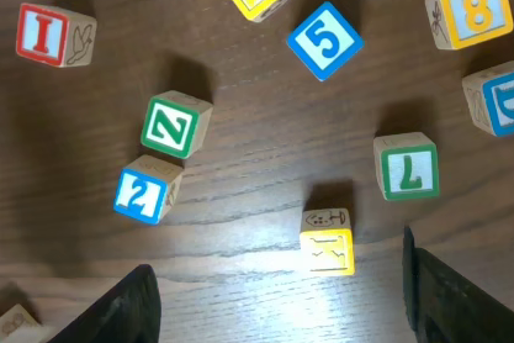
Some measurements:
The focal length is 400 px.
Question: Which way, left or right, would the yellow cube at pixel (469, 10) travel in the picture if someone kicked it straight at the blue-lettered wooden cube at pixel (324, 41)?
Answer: left

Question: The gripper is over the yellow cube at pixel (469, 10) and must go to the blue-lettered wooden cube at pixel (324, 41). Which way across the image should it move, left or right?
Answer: left

